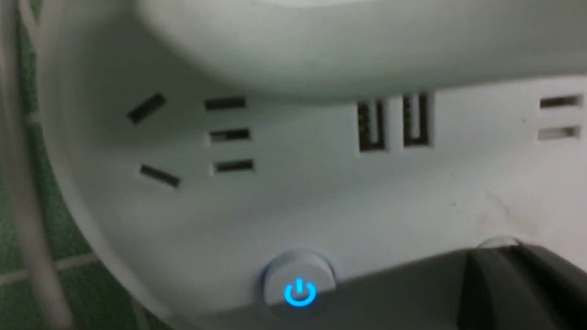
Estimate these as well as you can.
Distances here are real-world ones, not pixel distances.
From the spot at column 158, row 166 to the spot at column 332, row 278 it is four centimetres.
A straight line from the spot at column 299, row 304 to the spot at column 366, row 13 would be six centimetres long.
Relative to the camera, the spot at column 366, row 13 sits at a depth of nine centimetres.
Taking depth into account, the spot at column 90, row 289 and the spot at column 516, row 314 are eleven centimetres apart.
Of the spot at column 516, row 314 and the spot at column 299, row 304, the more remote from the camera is the spot at column 299, row 304.
